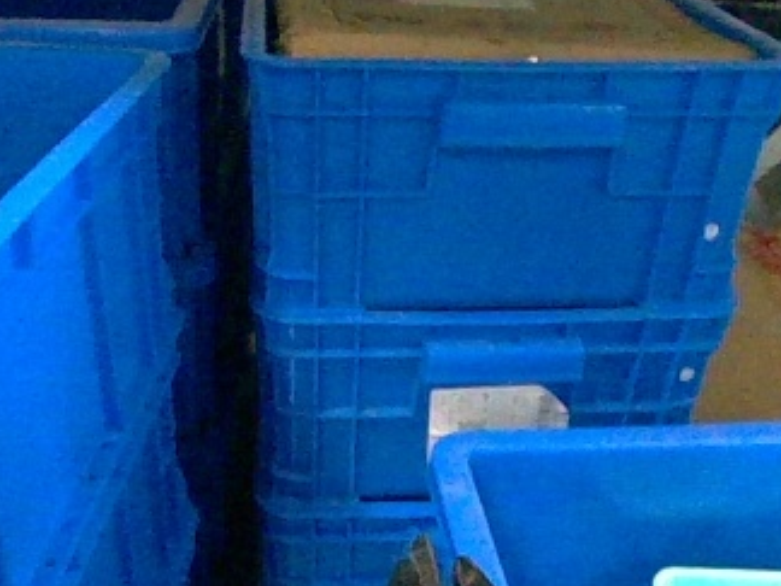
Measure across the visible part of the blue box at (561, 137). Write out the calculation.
True span ≈ 30.1 cm
Opposite edges: (253, 127), (759, 144)
Span in the image = √((759 - 253)² + (144 - 127)²) = 506 px
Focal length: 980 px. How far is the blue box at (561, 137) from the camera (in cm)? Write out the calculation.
Distance from the camera = focal length × true span / span in the image = 980 × 30.1 / 506 = 58.3 cm
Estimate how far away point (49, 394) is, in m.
0.40
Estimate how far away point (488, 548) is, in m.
0.41
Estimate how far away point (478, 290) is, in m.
0.61
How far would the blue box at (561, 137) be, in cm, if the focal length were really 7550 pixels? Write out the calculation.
Distance from the camera = focal length × true span / span in the image = 7550 × 30.1 / 506 = 449.1 cm
